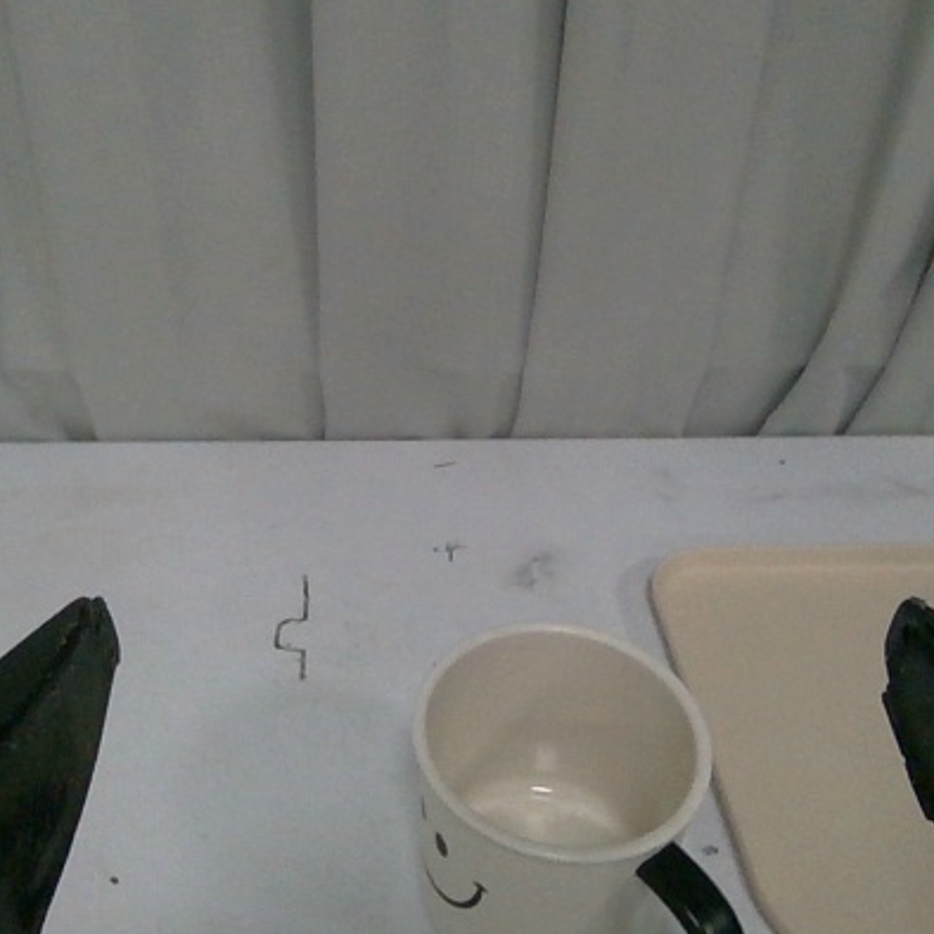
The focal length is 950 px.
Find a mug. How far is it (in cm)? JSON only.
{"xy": [563, 743], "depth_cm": 37.0}
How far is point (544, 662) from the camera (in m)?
0.346
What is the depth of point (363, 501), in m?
0.548
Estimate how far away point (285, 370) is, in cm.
55.7
